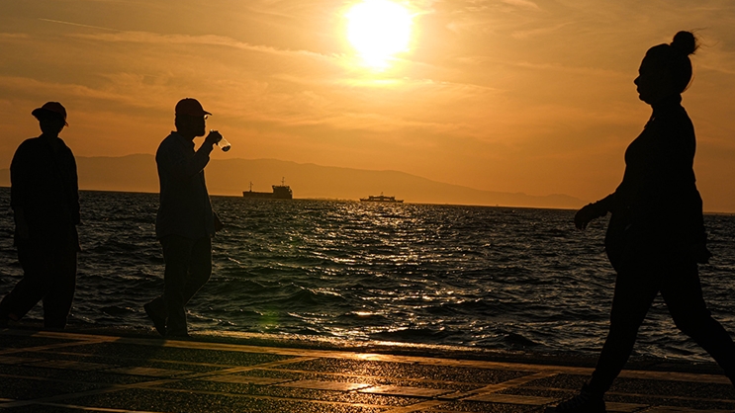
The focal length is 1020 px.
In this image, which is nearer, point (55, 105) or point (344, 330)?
point (55, 105)

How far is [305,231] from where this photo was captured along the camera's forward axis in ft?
237

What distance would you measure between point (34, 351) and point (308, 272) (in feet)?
85.6

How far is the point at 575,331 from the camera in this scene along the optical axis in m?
20.0

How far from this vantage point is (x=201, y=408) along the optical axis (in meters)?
5.61

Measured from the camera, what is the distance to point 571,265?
44.6 meters

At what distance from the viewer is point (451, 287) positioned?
30914mm

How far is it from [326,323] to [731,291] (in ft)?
54.7

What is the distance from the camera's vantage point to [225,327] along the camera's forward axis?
1875 cm

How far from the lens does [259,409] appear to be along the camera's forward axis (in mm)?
5635

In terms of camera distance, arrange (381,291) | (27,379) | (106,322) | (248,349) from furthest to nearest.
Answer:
(381,291)
(106,322)
(248,349)
(27,379)

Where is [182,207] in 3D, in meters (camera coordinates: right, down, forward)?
(-1.64, 0.01, 9.01)

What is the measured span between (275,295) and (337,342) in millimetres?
16583

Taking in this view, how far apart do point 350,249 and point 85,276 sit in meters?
24.0

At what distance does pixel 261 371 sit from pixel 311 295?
59.7ft

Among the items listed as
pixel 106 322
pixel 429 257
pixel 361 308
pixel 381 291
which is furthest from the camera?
pixel 429 257

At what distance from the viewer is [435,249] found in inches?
2212

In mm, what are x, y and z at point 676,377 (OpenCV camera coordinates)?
(2119, 1179, 7010)

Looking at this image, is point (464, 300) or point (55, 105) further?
point (464, 300)

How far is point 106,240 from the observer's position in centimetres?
4719

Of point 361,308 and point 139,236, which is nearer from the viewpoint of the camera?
point 361,308

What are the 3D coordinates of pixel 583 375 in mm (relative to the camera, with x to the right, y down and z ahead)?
(1501, 1181, 7099)

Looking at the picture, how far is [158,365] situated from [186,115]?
8.97 ft
